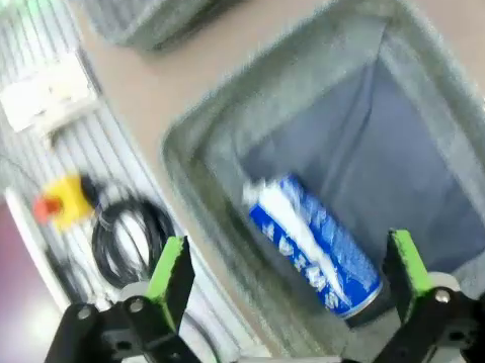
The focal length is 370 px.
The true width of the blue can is 4.9 cm.
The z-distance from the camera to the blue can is 28.5 cm.
